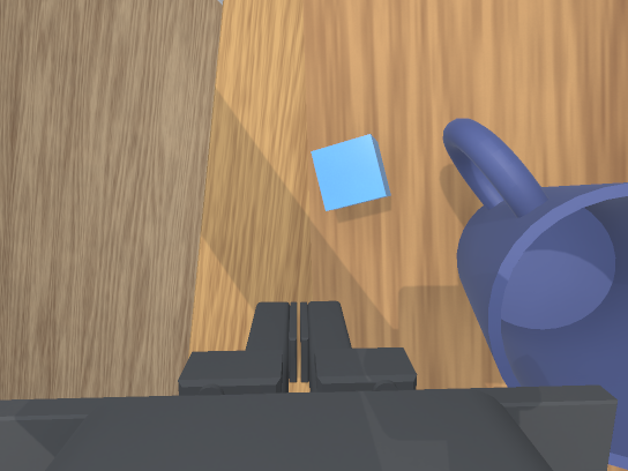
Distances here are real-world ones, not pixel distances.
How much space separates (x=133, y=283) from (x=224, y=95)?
34.67 inches

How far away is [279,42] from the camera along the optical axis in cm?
21.2

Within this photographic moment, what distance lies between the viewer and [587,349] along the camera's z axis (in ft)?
0.517

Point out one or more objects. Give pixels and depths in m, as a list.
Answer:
- mug [605, 298]: 0.177 m
- cube [351, 172]: 0.178 m

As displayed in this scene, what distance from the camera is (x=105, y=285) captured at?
1.009 meters

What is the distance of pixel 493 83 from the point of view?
18.4 cm

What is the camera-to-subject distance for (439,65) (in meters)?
0.189

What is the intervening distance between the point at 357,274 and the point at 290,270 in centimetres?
3.8

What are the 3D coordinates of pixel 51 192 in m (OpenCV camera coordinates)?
(-0.686, -0.114, 1.027)

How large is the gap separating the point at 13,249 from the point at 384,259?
122.4cm

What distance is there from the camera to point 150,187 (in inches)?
37.21

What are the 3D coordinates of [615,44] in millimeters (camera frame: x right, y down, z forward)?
(134, -85, 169)

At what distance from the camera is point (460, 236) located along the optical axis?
19.5 centimetres

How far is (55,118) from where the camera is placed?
1001mm
